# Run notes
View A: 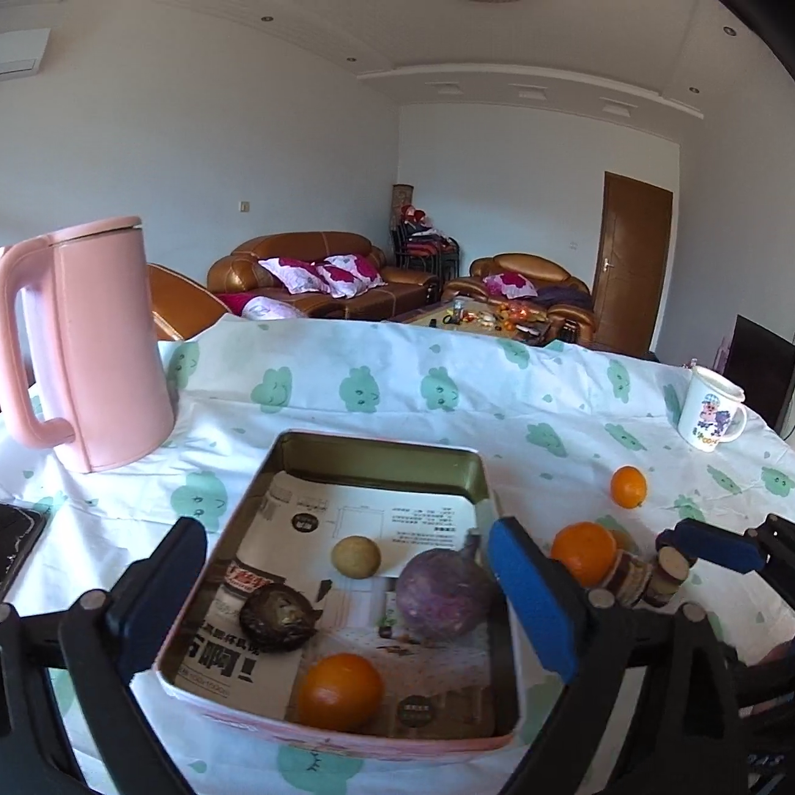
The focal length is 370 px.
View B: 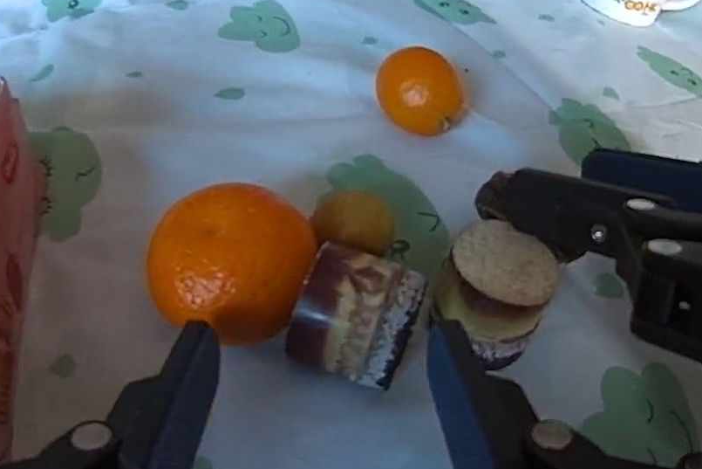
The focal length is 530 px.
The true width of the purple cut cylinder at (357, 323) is 1.1 inches.
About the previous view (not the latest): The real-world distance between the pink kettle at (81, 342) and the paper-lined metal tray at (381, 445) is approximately 9.8 inches.
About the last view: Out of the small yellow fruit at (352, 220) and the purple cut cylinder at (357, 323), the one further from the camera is the small yellow fruit.
